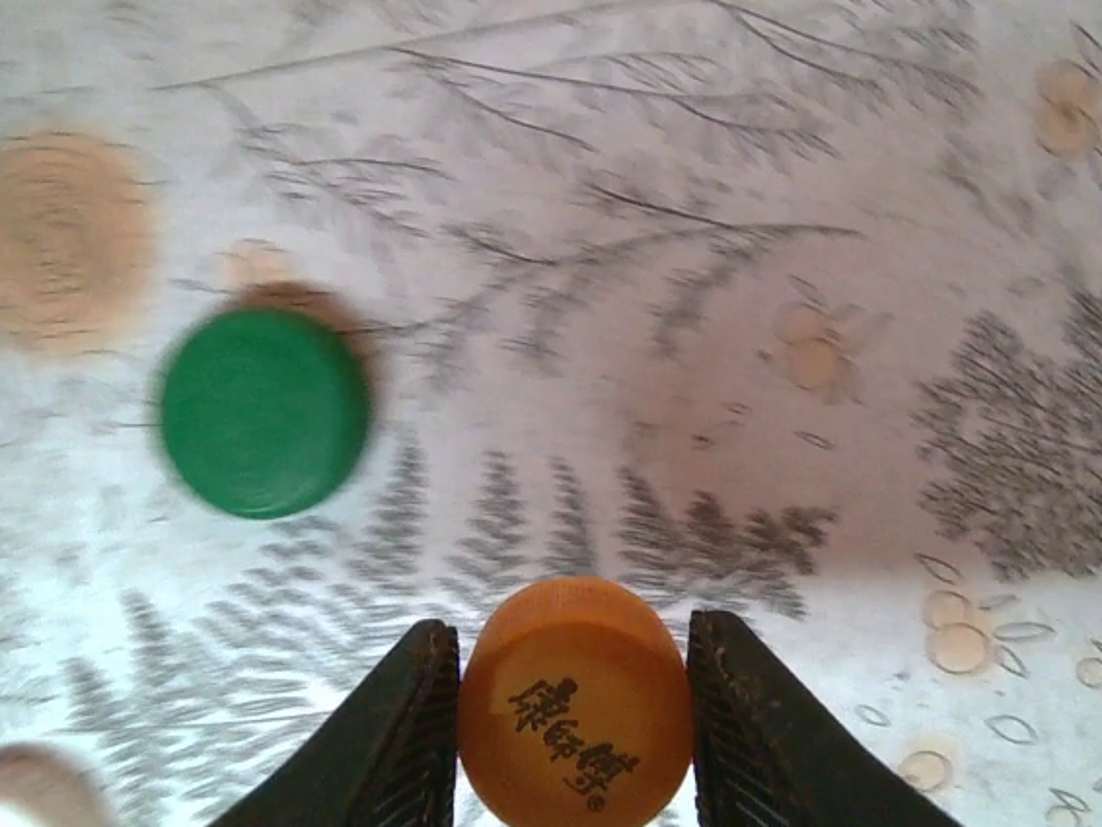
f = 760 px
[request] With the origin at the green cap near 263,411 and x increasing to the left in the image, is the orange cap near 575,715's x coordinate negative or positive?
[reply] negative
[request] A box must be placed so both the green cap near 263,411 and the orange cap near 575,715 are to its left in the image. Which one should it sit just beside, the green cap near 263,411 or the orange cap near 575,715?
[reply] the orange cap
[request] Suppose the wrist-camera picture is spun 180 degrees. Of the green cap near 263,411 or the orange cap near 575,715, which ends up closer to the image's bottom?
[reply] the green cap
